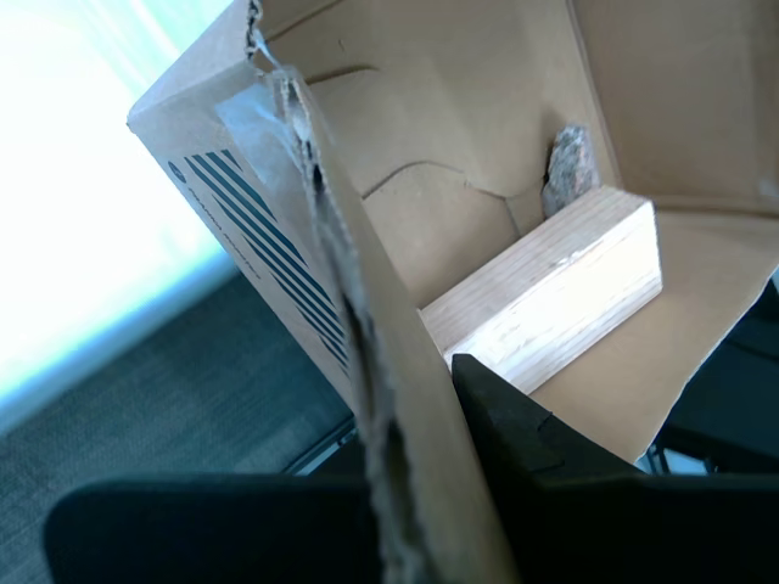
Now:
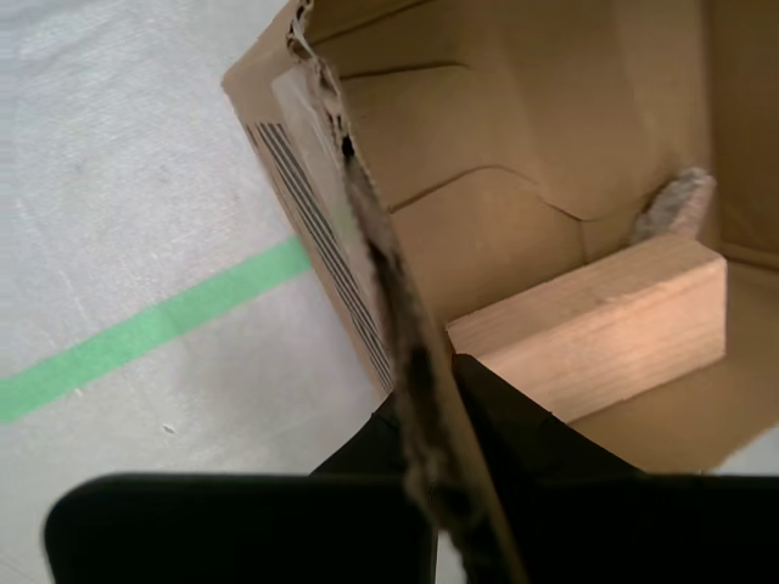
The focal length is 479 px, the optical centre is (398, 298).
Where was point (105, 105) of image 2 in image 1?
out of view
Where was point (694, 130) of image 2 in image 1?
[588, 93]
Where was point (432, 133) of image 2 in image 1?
[352, 133]
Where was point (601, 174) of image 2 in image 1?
[518, 146]
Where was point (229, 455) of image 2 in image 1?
hidden
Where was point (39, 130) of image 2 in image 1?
out of view
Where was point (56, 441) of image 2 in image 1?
out of view
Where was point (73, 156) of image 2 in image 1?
out of view
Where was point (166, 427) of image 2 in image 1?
hidden
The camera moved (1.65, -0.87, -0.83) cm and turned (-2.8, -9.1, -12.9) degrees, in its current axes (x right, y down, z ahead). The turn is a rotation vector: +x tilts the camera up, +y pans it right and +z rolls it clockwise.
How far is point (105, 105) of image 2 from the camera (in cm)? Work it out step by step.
Same point in image 1: out of view, so can't triangulate
Estimated depth ≈ 23.0 cm
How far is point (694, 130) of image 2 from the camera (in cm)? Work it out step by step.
Same point in image 1: (588, 93)
Lens distortion: small
Without the rotation = (588, 93) rotated by (2.8, 9.1, 12.9) degrees = (738, 107)
Disparity in x = 738 - 694 = 44 px
Pixels from centre = 738 - 398 = 340 px
Depth = (focal length × move right - pixels from centre × move ahead) / disparity = (479 × 1.65 - 340 × (-0.83)) / 44 = (790.35 - (-282.2)) / 44 = 1072.55 / 44 = 24.4 cm
